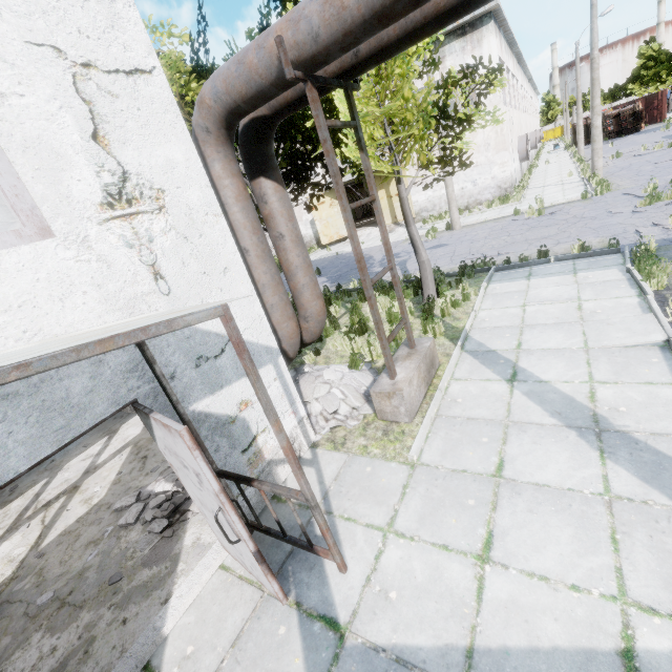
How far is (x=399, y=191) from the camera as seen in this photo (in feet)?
28.9

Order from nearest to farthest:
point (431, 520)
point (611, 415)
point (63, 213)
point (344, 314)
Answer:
point (63, 213) < point (431, 520) < point (611, 415) < point (344, 314)

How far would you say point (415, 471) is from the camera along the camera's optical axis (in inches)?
172

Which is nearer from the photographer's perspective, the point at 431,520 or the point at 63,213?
the point at 63,213

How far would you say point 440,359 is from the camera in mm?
6672

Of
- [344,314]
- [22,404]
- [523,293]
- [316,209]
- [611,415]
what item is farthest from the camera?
[316,209]

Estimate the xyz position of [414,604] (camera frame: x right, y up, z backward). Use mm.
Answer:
(706, -2422, -3033)

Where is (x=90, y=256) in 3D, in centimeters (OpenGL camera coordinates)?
(-225, 73, -308)

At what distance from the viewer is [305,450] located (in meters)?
5.39

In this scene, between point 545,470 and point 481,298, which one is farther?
point 481,298

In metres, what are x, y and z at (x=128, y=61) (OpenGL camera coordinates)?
(-2.13, 2.82, -3.45)

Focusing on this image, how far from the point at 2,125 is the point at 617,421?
22.3 feet

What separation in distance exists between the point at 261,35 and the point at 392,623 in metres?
6.10

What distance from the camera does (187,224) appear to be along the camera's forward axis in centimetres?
390

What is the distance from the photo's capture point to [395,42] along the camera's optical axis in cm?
401

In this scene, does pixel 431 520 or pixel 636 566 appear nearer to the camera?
pixel 636 566

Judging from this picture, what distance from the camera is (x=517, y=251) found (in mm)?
11445

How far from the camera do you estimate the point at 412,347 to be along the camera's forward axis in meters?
6.12

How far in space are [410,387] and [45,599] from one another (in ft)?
18.0

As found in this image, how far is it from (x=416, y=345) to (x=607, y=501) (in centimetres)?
344

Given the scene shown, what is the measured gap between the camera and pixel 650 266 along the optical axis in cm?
653

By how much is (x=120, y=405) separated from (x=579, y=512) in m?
4.58

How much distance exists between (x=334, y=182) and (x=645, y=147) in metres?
29.7
